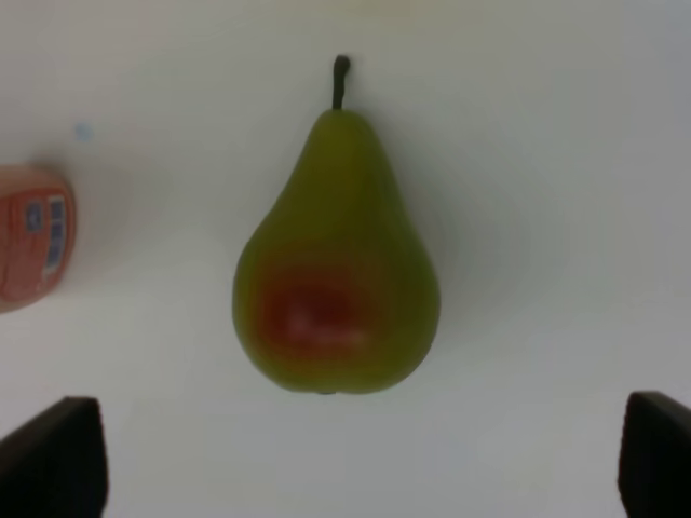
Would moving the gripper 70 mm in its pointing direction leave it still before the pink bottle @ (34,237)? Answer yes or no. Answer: Yes
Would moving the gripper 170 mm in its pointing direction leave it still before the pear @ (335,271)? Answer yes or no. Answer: No
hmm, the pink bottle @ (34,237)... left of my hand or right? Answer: Left
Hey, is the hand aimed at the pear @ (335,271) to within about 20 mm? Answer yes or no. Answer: Yes
